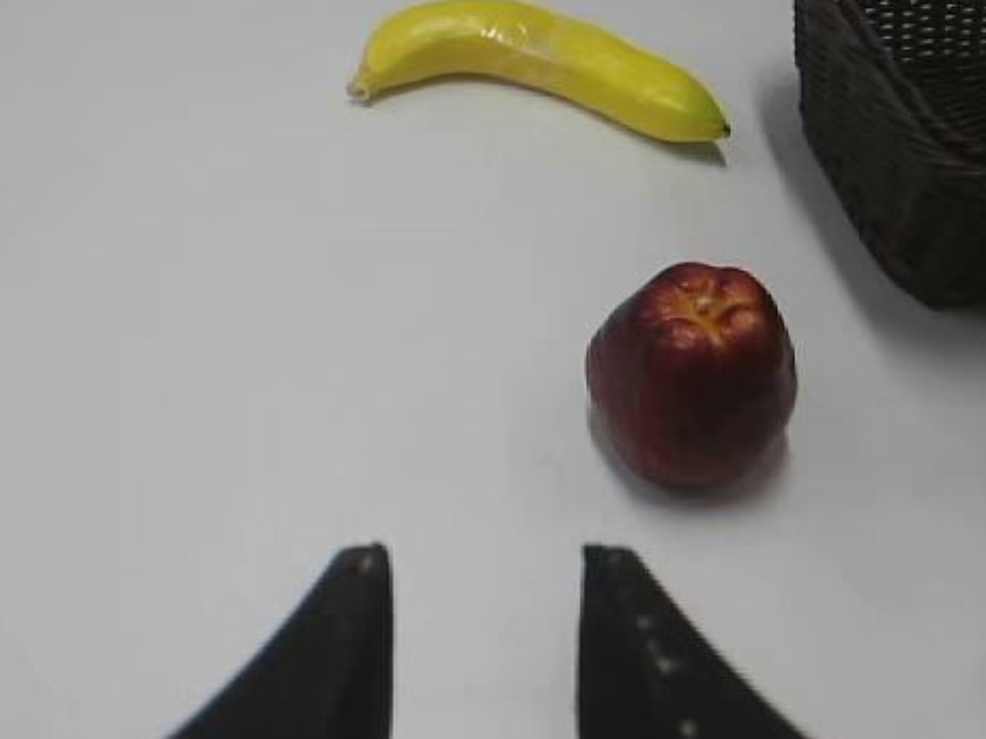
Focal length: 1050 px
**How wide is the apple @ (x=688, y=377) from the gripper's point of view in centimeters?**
7.3cm.

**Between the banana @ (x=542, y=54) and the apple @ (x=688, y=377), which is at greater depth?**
The banana.

